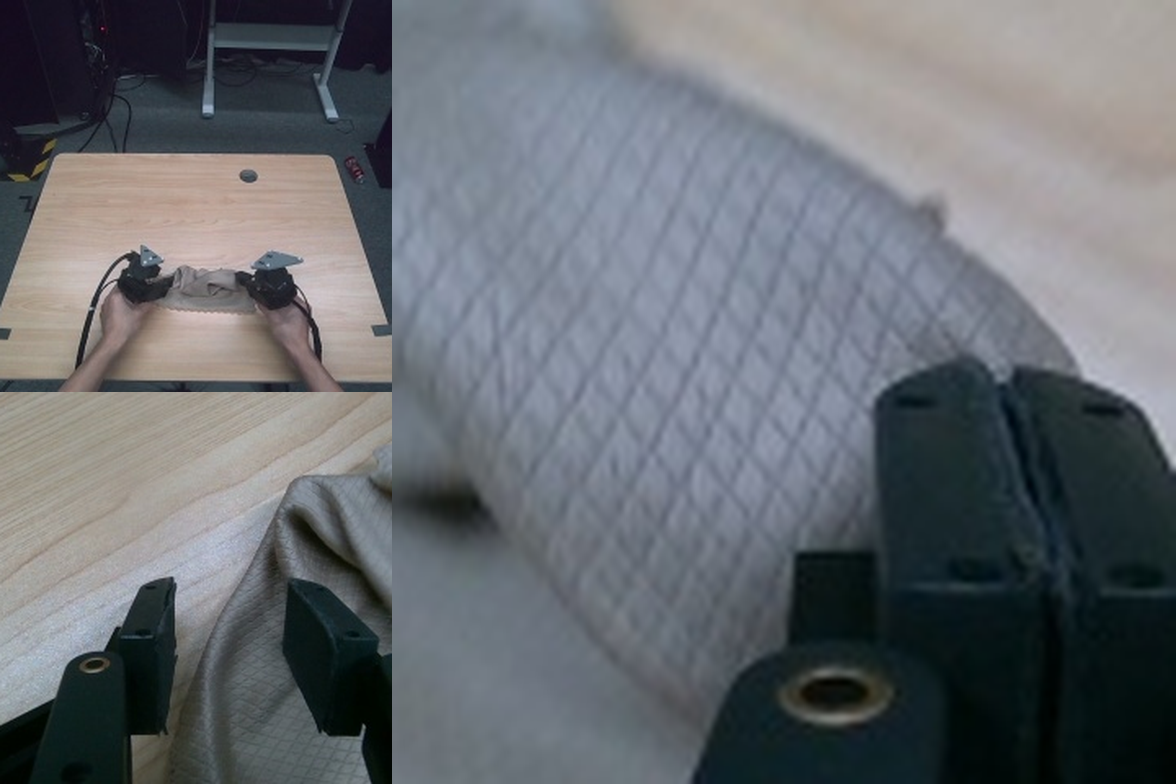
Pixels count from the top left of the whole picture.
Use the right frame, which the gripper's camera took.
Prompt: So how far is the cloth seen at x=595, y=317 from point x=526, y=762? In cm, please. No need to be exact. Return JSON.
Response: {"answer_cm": 4}

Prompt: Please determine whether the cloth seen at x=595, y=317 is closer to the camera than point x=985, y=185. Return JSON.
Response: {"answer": true}

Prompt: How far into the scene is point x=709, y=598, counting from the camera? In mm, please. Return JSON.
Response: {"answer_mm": 108}

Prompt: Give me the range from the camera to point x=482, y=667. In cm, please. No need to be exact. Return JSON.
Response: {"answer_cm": 13}

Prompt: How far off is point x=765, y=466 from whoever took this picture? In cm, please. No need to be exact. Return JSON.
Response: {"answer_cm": 11}

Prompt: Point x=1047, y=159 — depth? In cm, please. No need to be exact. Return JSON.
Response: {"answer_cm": 18}

